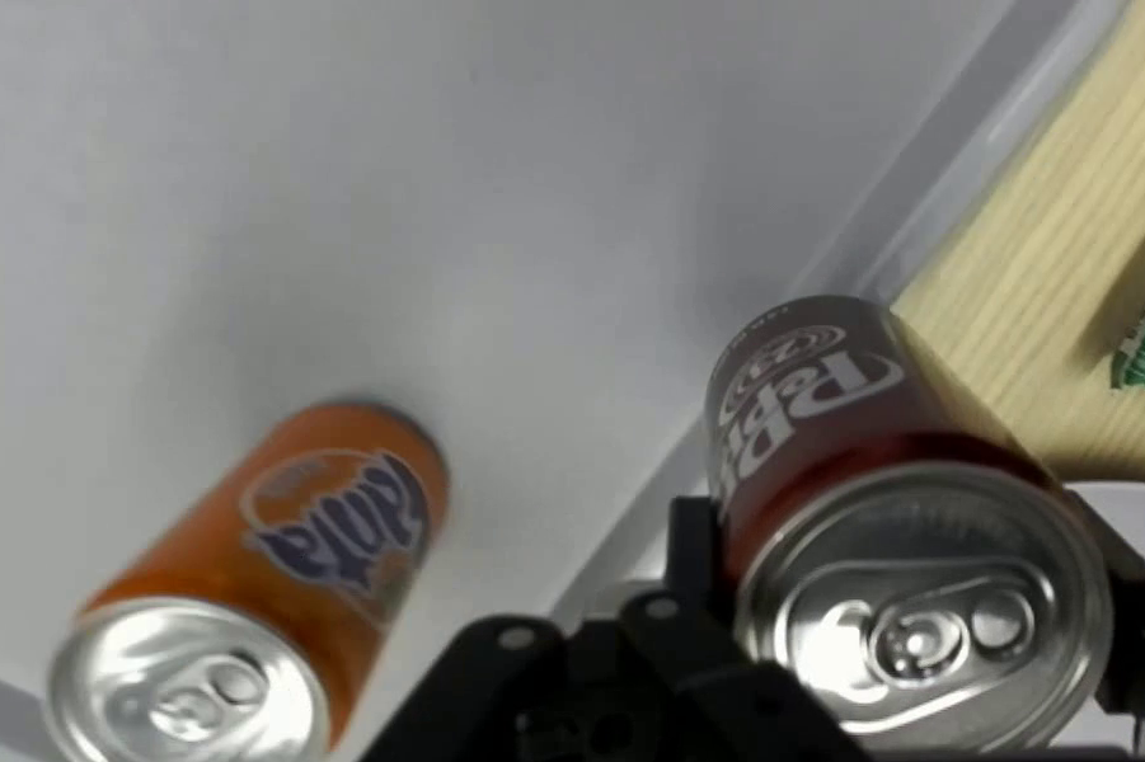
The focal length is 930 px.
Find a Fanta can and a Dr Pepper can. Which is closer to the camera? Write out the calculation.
Fanta can: pixel (317, 535), depth ≈ 20.3 cm
Dr Pepper can: pixel (817, 395), depth ≈ 16.0 cm
Compare the depths: 16.0 < 20.3
Closer to the camera: Dr Pepper can
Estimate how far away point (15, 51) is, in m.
0.229
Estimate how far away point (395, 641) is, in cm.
30.1
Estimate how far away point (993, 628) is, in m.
0.135
